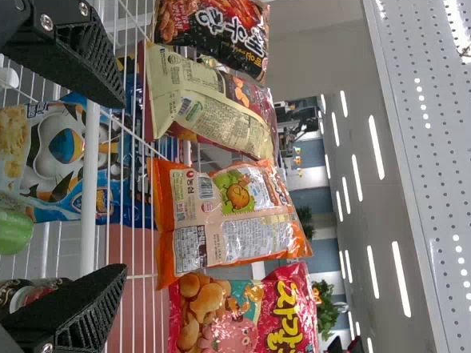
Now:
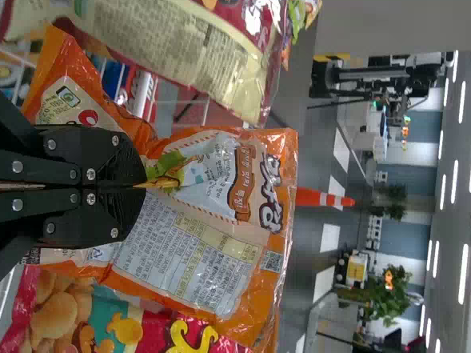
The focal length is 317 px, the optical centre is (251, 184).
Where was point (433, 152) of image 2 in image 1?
[323, 174]
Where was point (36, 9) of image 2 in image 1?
[171, 119]
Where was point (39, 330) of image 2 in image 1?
[201, 310]
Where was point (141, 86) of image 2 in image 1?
[186, 153]
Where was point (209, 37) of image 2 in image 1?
[250, 121]
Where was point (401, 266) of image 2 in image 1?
[323, 281]
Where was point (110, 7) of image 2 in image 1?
[207, 113]
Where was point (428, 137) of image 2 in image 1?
[316, 161]
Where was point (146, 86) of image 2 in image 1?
[189, 153]
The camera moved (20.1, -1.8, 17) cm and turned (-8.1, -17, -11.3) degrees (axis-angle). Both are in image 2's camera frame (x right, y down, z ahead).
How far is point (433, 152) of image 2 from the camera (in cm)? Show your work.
Same point in image 1: (323, 174)
Lens distortion: small
Corrected for the turn = (323, 174) rotated by (8.1, 17, 11.3) degrees = (439, 151)
Disparity in x = 439 - 433 = 6 px, too small to triangulate
Depth by eye ~ 633.9 cm
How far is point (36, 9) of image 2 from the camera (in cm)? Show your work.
Same point in image 1: (171, 119)
Lens distortion: small
Corrected for the turn = (171, 119) rotated by (8.1, 17, 11.3) degrees = (284, 67)
Disparity in x = 284 - 36 = 248 px
Pixels from centre = 284 - 251 = 33 px
Depth = (focal length * move right - pixels from centre * move ahead) / disparity = (317 * 20.1 - 33 * 17) / 248 = (6371.7 - 561) / 248 = 5810.7 / 248 = 23.4 cm
